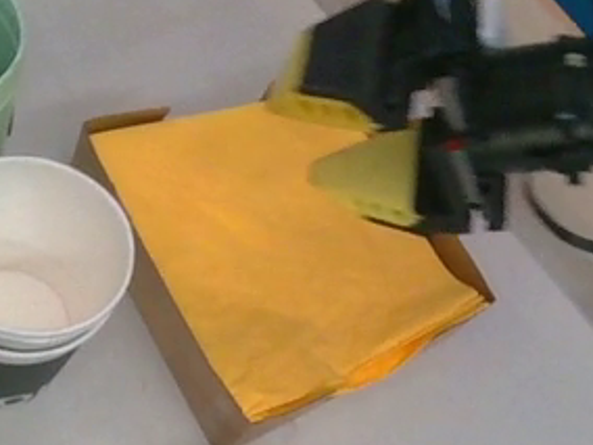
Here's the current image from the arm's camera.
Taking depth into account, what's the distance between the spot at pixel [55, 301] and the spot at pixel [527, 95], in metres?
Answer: 0.260 m.
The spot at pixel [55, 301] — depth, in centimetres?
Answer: 43.6 cm.
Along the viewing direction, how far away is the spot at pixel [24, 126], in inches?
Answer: 21.4 in.
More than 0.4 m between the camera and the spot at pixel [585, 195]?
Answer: Yep.
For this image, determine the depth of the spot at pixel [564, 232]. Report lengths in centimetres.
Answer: 69.6 cm.
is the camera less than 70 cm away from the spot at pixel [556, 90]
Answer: Yep.
